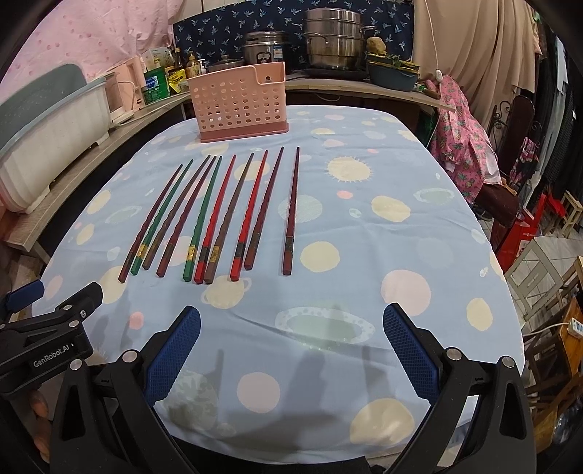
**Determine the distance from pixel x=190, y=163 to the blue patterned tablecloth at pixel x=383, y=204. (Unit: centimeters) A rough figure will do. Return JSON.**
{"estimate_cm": 32}

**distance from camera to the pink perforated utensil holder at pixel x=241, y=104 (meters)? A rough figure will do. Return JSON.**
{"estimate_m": 0.35}

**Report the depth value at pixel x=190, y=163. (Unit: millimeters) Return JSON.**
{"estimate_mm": 346}

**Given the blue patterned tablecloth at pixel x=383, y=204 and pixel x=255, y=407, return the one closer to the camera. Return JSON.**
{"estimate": "pixel x=255, y=407"}

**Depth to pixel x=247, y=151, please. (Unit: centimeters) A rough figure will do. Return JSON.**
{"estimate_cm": 36}

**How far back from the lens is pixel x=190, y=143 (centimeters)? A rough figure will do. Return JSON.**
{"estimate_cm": 42}

